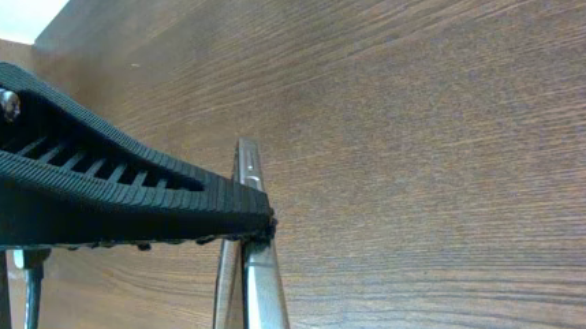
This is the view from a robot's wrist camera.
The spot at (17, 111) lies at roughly 0.092 m from the camera.
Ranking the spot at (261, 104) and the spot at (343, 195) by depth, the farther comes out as the spot at (261, 104).
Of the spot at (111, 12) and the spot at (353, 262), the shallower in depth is the spot at (353, 262).
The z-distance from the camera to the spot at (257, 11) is 0.365 m.
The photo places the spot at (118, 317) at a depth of 0.503 m.
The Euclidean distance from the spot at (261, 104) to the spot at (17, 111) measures 0.266 m.
